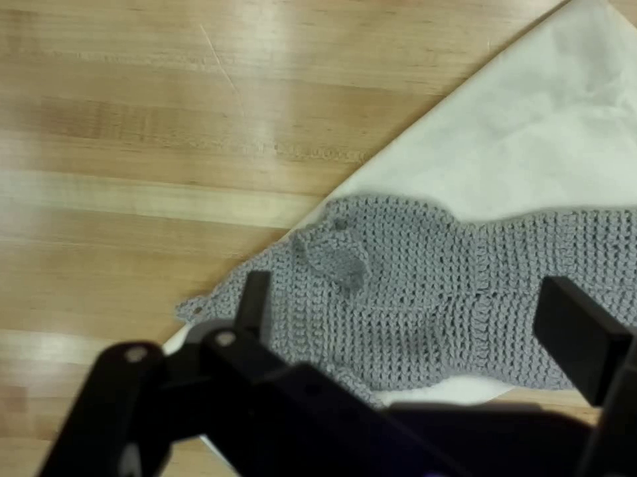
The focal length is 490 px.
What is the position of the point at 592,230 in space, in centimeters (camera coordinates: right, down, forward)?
(19.1, -0.5, 33.8)

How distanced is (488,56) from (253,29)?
0.156m

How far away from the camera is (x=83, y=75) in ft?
1.075

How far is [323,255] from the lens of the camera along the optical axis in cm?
33.1

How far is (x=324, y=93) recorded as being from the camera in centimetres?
33.0

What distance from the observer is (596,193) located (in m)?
0.342

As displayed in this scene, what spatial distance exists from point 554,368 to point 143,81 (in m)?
0.359

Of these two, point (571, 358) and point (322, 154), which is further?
point (322, 154)

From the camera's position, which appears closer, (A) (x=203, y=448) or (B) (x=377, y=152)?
(B) (x=377, y=152)

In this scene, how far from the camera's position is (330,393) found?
0.088 metres

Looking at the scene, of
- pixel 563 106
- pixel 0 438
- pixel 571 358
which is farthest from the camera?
pixel 0 438

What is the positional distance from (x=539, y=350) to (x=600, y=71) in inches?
7.76

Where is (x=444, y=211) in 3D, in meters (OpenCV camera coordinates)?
(0.089, -0.019, 0.344)

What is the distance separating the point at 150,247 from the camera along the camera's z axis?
0.364 metres

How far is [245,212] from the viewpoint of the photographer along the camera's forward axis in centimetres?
35.5

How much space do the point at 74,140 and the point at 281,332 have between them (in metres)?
0.199

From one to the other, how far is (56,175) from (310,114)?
0.186 meters

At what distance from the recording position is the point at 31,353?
0.393 meters

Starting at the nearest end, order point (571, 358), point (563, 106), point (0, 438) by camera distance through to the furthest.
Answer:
point (571, 358)
point (563, 106)
point (0, 438)

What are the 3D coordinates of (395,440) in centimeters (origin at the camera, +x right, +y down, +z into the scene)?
(1.2, 3.1, 7.4)

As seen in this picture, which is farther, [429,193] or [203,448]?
[203,448]

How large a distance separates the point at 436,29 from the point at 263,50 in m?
0.115

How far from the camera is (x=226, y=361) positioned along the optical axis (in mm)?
105
